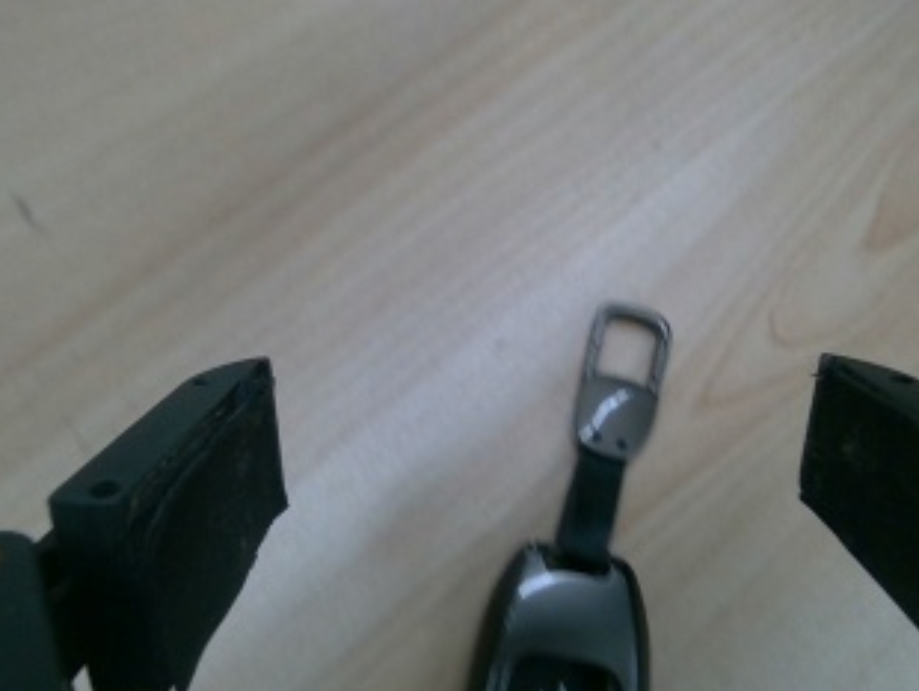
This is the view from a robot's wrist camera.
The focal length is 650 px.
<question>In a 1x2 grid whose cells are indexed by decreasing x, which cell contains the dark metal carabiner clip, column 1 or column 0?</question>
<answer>Column 0.</answer>
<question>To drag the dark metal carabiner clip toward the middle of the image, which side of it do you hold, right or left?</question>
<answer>Left.</answer>
